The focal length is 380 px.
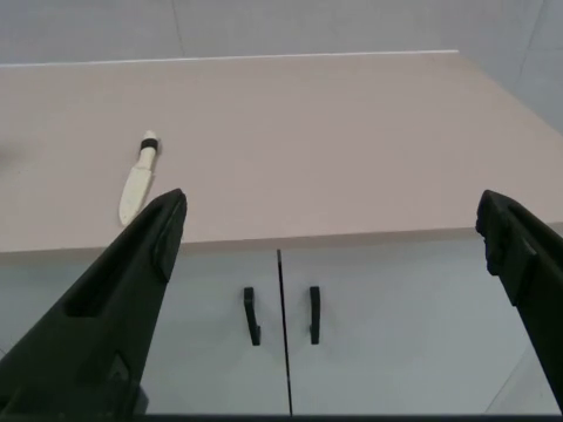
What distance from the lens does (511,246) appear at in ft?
0.330

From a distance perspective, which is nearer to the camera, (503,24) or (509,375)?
(509,375)

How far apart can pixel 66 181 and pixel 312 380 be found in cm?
47.8

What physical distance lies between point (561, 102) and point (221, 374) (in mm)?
1024

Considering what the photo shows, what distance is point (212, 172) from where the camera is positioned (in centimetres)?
48.5

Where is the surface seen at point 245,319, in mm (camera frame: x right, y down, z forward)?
(-46, 143, 507)

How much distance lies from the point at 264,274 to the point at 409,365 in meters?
0.340

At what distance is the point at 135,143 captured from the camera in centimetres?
54.4

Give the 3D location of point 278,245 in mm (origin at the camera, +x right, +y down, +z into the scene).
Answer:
(-2, 36, 401)

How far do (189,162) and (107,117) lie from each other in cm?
19.8

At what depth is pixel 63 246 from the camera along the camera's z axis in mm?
402

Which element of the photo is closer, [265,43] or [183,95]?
[183,95]

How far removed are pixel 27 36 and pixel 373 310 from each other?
2.856 feet

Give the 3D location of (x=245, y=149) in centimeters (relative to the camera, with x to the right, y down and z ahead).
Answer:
(-4.8, -8.3, 52.4)

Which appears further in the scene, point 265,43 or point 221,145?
point 265,43

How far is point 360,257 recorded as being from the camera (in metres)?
0.428

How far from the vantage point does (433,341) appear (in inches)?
22.31

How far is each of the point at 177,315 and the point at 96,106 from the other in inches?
14.72

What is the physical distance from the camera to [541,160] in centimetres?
48.4

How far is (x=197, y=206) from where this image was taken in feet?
1.437

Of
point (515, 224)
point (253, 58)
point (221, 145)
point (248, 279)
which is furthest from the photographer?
point (253, 58)

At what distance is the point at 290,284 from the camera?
1.507 ft

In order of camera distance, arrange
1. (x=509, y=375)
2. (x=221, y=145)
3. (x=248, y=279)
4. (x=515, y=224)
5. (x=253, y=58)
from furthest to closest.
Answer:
(x=253, y=58) > (x=509, y=375) > (x=221, y=145) > (x=248, y=279) > (x=515, y=224)
